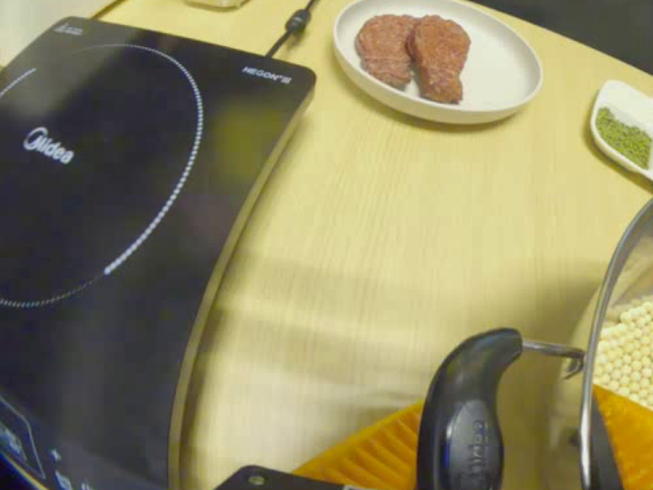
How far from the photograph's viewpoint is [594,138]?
325mm

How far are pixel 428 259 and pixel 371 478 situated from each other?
7.30 inches

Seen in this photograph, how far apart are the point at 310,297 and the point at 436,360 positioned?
0.263ft

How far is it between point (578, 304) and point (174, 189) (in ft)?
0.863

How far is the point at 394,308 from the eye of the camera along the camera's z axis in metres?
0.240

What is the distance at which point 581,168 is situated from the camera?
314 mm

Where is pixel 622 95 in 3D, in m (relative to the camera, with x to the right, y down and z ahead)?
(0.327, -0.198, 0.363)

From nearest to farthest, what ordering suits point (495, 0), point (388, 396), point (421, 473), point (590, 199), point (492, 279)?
point (421, 473) < point (388, 396) < point (492, 279) < point (590, 199) < point (495, 0)

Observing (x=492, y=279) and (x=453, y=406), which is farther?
(x=492, y=279)

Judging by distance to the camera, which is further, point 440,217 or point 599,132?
point 599,132

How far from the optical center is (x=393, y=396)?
0.698 feet

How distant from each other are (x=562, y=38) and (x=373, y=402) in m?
0.569

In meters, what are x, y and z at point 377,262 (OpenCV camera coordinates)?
(0.031, 0.011, 0.255)

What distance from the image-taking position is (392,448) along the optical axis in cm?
10.5

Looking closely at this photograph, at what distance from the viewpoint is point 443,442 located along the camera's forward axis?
0.091 meters

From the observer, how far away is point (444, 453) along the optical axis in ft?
0.291

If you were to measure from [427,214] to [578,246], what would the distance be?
0.119 meters

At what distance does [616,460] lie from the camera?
2.97 inches

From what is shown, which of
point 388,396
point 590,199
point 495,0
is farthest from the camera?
point 495,0

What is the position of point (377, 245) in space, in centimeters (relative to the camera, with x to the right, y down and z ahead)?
(3.2, 0.0, 26.1)

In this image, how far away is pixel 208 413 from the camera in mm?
202

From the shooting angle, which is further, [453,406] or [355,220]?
[355,220]

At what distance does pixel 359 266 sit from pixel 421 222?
56 millimetres
